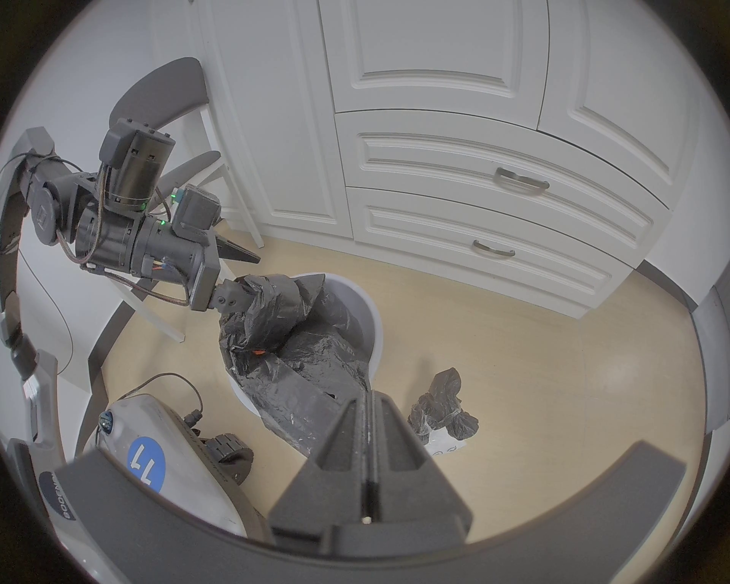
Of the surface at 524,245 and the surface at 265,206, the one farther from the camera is the surface at 265,206.
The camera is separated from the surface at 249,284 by 18cm.
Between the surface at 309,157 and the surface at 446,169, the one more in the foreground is the surface at 446,169.
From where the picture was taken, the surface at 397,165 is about 38cm away.
